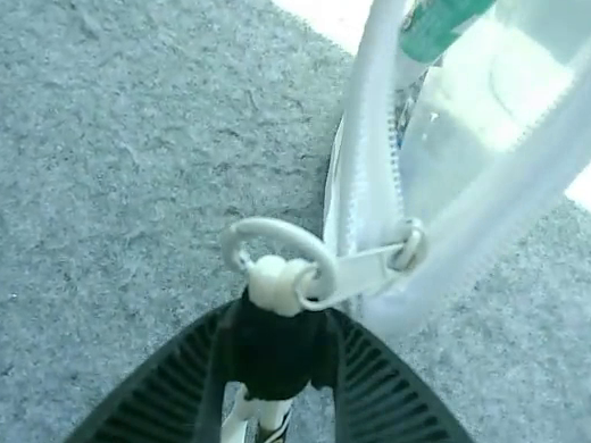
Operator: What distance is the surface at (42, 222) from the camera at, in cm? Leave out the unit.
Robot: 25.9
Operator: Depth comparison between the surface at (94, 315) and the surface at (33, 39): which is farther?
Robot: surface at (33, 39)
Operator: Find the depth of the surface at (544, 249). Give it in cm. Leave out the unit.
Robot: 27.5
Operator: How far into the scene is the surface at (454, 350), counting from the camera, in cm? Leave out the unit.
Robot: 24.7
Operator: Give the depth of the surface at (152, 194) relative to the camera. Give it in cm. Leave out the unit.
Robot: 27.1
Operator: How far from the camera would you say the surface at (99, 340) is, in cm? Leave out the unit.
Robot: 23.6
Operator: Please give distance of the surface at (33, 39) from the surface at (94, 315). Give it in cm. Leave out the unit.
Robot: 17.7
